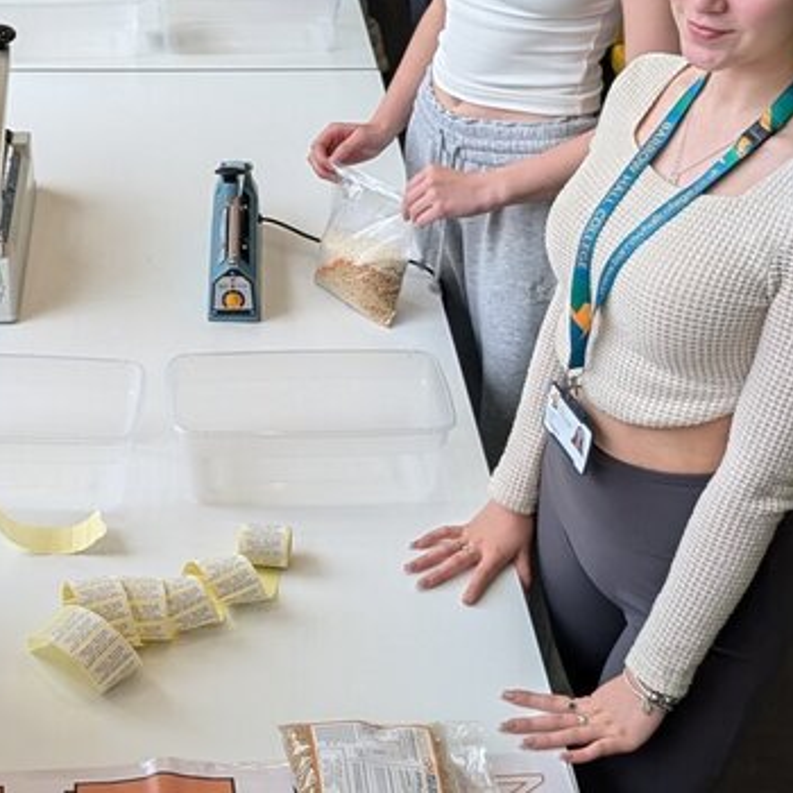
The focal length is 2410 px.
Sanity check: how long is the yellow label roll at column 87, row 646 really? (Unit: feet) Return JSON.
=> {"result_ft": 0.3}
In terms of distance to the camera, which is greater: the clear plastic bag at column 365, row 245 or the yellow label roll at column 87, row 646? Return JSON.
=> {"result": "clear plastic bag"}
